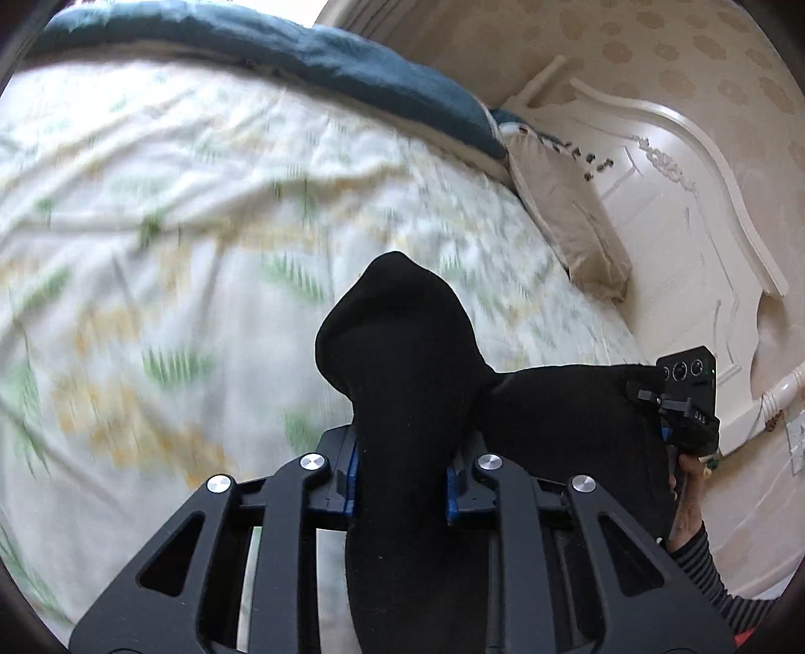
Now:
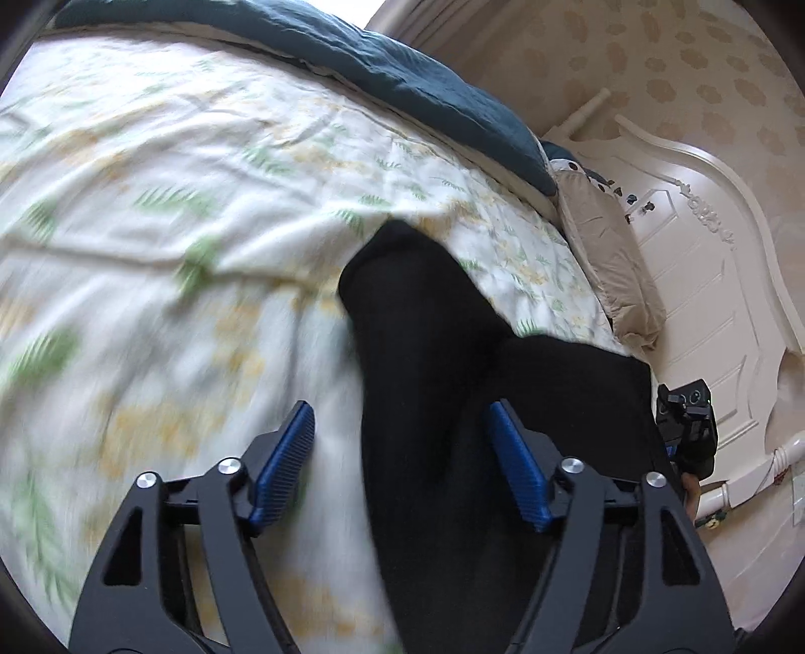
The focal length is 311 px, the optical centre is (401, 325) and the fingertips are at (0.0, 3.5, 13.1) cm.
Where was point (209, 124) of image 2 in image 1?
[163, 127]
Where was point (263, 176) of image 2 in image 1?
[204, 161]
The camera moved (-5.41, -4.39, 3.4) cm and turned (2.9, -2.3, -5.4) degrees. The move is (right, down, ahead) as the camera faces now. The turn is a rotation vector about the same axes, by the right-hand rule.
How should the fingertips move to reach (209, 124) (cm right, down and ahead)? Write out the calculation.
Same point in image 1: (163, 127)
Lens distortion: too large to triangulate
Depth ≈ 16.8 cm
Right of the camera ≈ -14.9 cm
Down from the camera ≈ -15.7 cm
Offset = (right, down, depth) − fingertips = (-14.9, -15.7, 16.8) − (0.0, 3.5, 13.1) = (-14.9, -19.2, 3.7) cm
Is that point where the fingertips would close? no
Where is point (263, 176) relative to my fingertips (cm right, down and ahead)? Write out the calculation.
Same point in image 1: (204, 161)
Lens distortion: too large to triangulate
Depth ≈ 17.7 cm
Right of the camera ≈ -9.3 cm
Down from the camera ≈ -10.1 cm
Offset = (right, down, depth) − fingertips = (-9.3, -10.1, 17.7) − (0.0, 3.5, 13.1) = (-9.3, -13.6, 4.6) cm
Is that point where the fingertips would close? no
